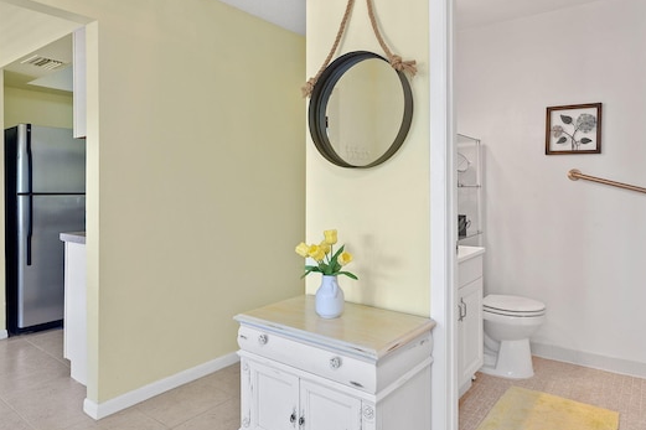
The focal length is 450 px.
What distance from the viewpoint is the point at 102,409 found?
2.45m

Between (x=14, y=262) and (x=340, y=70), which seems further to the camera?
(x=14, y=262)

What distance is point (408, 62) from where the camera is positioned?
1.75 metres

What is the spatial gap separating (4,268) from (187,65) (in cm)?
243

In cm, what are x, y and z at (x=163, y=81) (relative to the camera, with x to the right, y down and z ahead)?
(-93, -79, 267)

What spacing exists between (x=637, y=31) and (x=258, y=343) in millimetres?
2891

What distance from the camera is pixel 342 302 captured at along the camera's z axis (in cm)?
183

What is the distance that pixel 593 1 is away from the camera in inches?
111

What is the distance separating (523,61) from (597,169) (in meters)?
0.91

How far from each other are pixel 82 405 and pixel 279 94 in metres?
2.30

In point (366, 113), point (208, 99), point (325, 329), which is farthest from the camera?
point (208, 99)

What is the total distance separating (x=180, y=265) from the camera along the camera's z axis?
2.82 meters

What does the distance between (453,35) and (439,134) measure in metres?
0.40

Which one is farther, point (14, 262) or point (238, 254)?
point (14, 262)

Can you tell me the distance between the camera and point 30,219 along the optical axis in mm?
3800

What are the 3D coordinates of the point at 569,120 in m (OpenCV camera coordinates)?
(1.67, -0.64, 2.95)

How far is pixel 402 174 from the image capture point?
6.05 feet

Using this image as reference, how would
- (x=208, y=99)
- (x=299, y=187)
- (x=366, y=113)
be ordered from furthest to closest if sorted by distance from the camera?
1. (x=299, y=187)
2. (x=208, y=99)
3. (x=366, y=113)

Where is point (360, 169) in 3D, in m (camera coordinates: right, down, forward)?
(0.17, -0.20, 1.97)

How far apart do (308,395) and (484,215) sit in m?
2.18

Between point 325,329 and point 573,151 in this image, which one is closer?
point 325,329

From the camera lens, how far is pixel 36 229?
12.6 ft

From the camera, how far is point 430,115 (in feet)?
5.73
